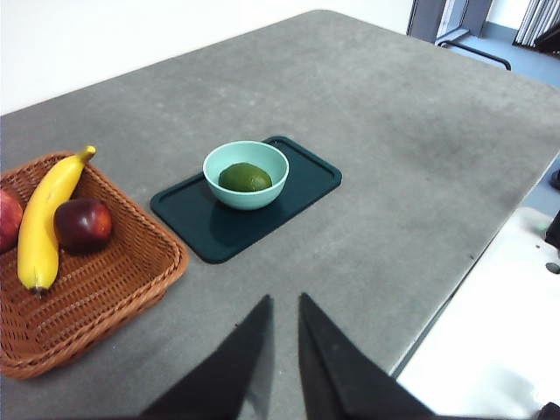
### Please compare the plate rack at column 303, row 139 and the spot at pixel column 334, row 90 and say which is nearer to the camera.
No plate rack in view, so I can't say.

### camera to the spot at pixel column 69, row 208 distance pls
It's about 0.465 m away.

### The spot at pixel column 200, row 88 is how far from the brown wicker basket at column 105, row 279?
It comes to 0.502 m.

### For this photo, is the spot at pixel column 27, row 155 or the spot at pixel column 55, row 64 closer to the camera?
The closer one is the spot at pixel column 27, row 155.

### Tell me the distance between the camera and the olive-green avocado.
0.560 m from the camera.

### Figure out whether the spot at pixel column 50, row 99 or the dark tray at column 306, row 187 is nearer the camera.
The dark tray at column 306, row 187 is closer.

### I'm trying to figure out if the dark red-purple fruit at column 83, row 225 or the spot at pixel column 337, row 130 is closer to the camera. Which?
Pretty sure it's the dark red-purple fruit at column 83, row 225.

